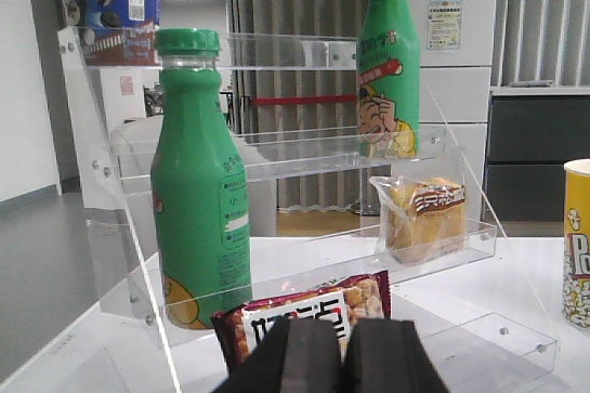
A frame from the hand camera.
For a two-finger grasp, how wide is the green bottle near (198, 172)?
[A] 27 millimeters
[B] 97 millimeters
[C] 63 millimeters
[D] 41 millimeters
C
how long is the green bottle near (198, 172) actually, not in the image
[A] 201 millimeters
[B] 125 millimeters
A
How far is the green bottle near (198, 172) from me, looking through this camera?
[A] 357 millimeters
[B] 537 millimeters
[C] 237 millimeters
A
